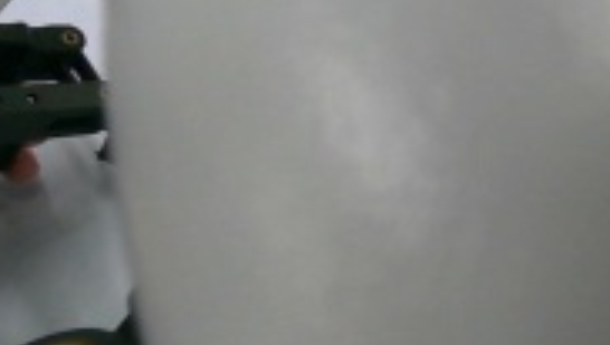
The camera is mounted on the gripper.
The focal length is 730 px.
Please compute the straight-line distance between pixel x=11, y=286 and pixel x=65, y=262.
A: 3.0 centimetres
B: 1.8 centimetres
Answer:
B
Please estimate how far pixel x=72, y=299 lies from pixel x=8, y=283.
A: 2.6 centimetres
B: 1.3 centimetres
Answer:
A
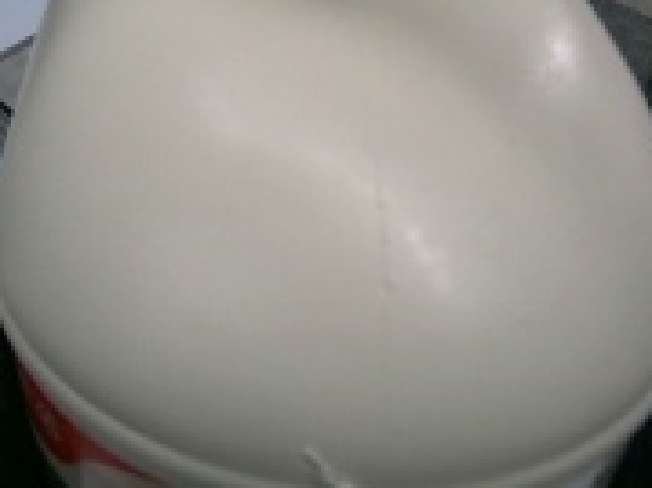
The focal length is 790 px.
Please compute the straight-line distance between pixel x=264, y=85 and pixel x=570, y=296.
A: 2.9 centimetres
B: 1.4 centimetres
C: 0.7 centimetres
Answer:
A
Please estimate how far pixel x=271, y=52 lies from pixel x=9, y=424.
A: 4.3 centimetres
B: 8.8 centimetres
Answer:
A
